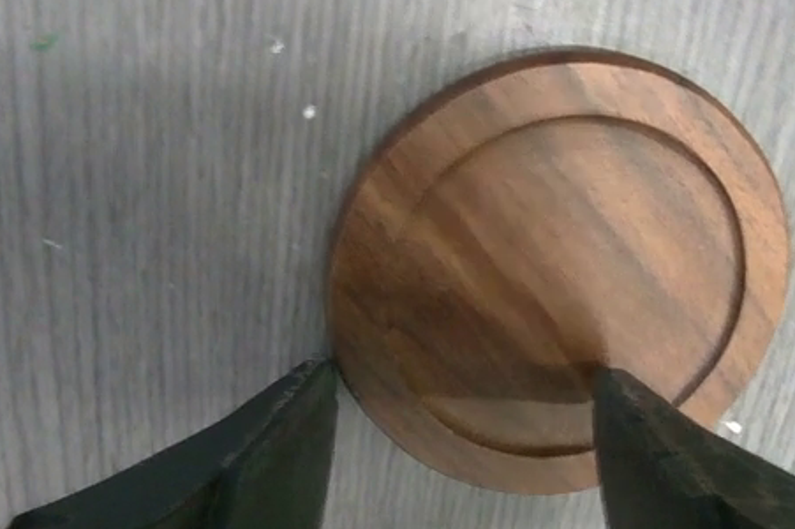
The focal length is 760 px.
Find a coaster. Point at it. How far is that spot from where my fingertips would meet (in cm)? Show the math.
Where the fingertips would meet: at (461, 378), depth ≈ 14.9 cm
Coaster: at (564, 245), depth ≈ 14.2 cm
Ahead = object depth − fingertip depth = 14.2 − 14.9 = -0.7 cm
Right of the fingertips ≈ 1.9 cm
Down from the fingertips ≈ -2.5 cm
Distance = √(ahead² + right² + down²) = √((-0.7)² + 1.9² + (-2.5)²) = 3.2 cm
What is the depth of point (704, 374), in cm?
15.6
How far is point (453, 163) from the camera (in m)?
0.133
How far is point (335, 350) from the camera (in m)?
0.144
